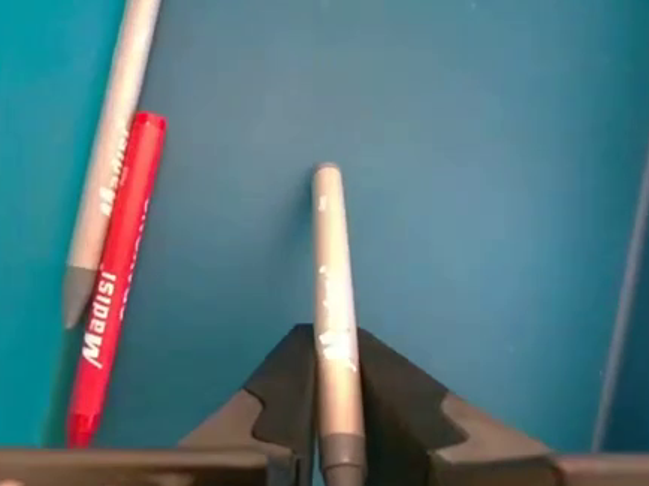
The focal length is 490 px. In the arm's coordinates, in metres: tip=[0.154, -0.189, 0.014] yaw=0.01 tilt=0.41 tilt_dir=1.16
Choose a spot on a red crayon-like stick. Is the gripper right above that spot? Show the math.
Red crayon-like stick: at (117, 284)
Going straight down, the gripper lands at: (307, 336)
Offset right in the picture ≈ -0.050 m
Offset up in the picture ≈ 0.014 m
Picture right, in the arm's axes = (cos(yaw), sin(yaw)) = (cos(0.01), sin(0.01)) = (1.000, 0.010)
Picture up, in the arm's axes = (-sin(yaw), cos(yaw)) = (-0.010, 1.000)
Move = offset right × picture right + offset up × picture up = -0.050 × (1.000, 0.010) + 0.014 × (-0.010, 1.000) = (-0.050, 0.013) m
New position = tip + move = (0.154, -0.189) + (-0.050, 0.013) = (0.104, -0.176) m
Distance to move = √((-0.050)² + 0.013²) = 0.052 m
Lined up (within 0.02 m)? 0.052 ≥ 0.02, so no
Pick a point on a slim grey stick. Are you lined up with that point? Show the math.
Slim grey stick: at (329, 269)
Going straight down, the gripper lands at: (307, 336)
Offset right in the picture ≈ -0.002 m
Offset up in the picture ≈ 0.018 m
Picture right, in the arm's axes = (cos(yaw), sin(yaw)) = (cos(0.01), sin(0.01)) = (1.000, 0.010)
Picture up, in the arm's axes = (-sin(yaw), cos(yaw)) = (-0.010, 1.000)
Move = offset right × picture right + offset up × picture up = -0.002 × (1.000, 0.010) + 0.018 × (-0.010, 1.000) = (-0.002, 0.018) m
New position = tip + move = (0.154, -0.189) + (-0.002, 0.018) = (0.152, -0.171) m
Distance to move = √((-0.002)² + 0.018²) = 0.018 m
Lined up (within 0.02 m)? 0.018 < 0.02, so yes
